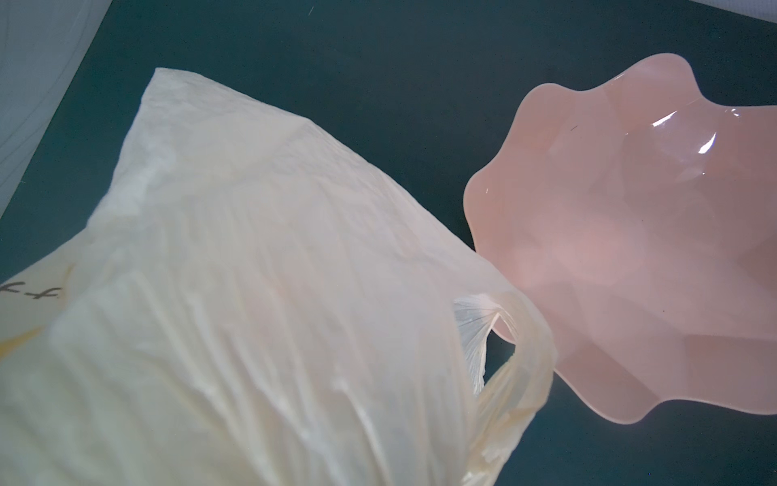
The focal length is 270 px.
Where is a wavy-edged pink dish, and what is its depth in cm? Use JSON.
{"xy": [621, 199], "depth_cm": 25.4}
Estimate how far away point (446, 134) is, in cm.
30.4
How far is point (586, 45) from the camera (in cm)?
28.7
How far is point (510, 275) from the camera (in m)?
0.247
